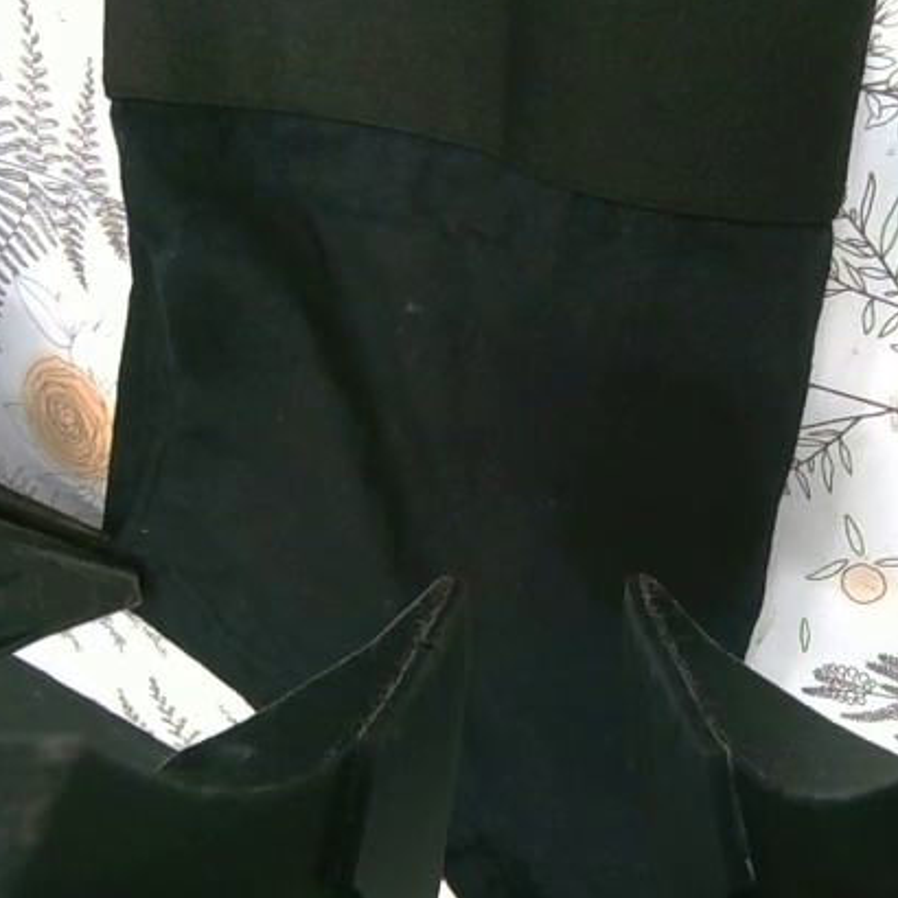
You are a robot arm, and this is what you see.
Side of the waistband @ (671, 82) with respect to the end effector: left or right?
right
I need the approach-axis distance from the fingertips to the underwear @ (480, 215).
around 8.1 centimeters
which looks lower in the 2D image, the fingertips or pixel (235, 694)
pixel (235, 694)
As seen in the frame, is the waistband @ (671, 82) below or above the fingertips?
above
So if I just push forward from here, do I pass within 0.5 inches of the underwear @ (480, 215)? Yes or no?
no
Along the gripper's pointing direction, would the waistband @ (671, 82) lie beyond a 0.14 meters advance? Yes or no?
no
